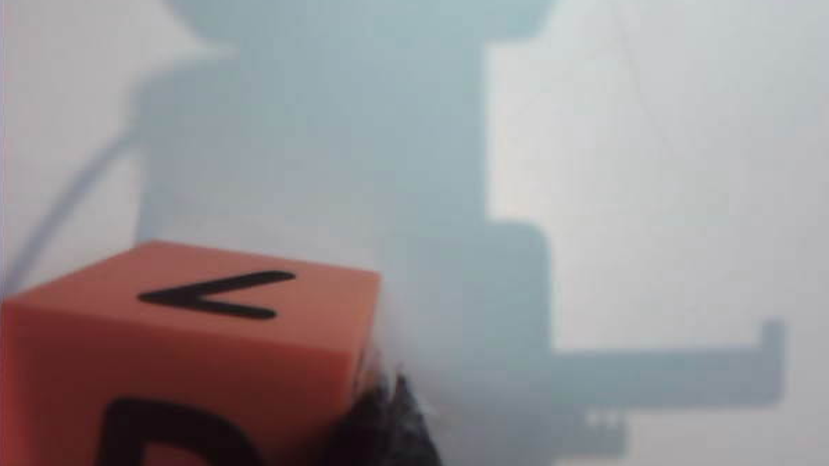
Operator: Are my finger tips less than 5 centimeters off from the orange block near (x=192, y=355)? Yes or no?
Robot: yes
